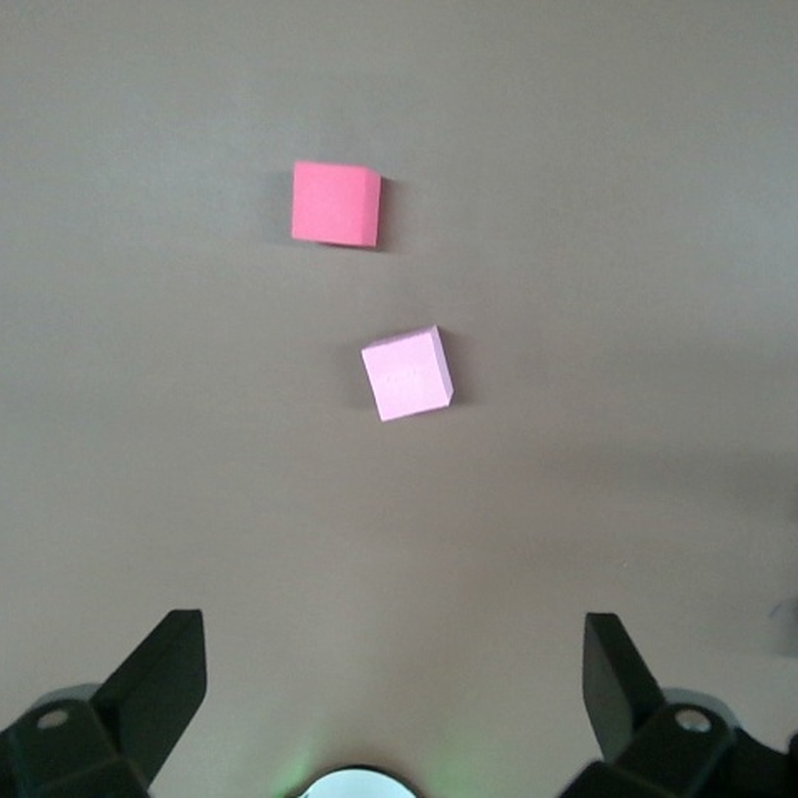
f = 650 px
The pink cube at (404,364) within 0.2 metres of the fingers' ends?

No.

